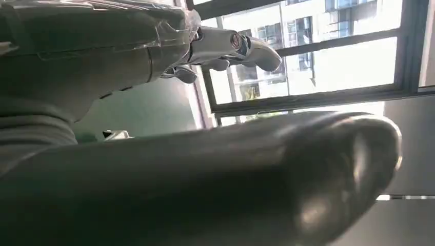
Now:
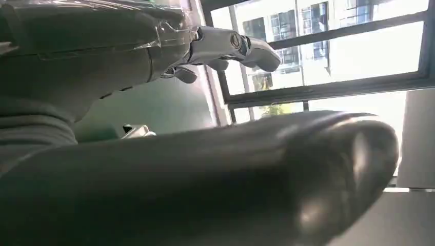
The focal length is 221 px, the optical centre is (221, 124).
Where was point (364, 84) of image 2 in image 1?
[346, 95]
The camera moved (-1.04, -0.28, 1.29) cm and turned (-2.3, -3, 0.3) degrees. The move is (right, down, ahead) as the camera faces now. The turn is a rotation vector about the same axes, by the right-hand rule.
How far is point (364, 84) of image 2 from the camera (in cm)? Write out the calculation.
Same point in image 1: (346, 95)
Lens distortion: small
Corrected for the turn = (346, 95) rotated by (2.3, 3, -0.3) degrees = (362, 84)
Parallax in x = 362 - 364 = -2 px, too small to triangulate
Estimated depth ≈ 181.1 cm
